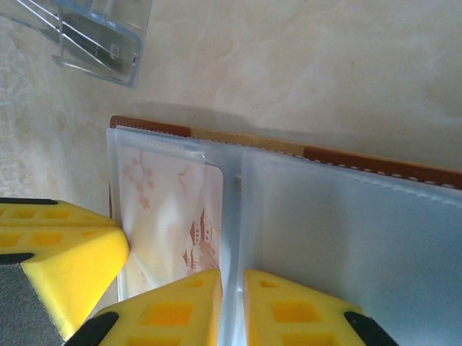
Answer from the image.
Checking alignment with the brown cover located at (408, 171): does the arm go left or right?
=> right
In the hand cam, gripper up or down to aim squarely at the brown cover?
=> up
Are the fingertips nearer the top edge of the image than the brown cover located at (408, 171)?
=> no
